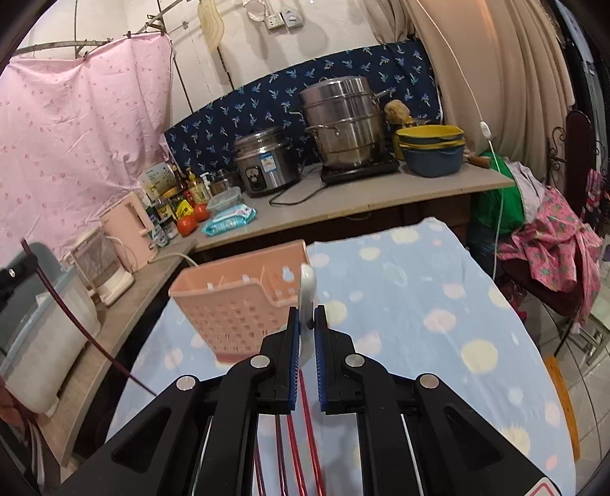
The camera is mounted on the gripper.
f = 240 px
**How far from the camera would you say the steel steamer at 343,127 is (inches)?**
28.0 inches

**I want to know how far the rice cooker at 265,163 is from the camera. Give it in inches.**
34.9 inches

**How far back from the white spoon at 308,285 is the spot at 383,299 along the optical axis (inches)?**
10.1 inches

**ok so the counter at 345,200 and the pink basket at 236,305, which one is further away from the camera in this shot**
the counter

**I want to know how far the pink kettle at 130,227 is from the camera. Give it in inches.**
25.7 inches

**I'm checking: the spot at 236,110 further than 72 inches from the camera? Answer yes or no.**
no

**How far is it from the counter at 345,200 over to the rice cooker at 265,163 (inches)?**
15.2 inches

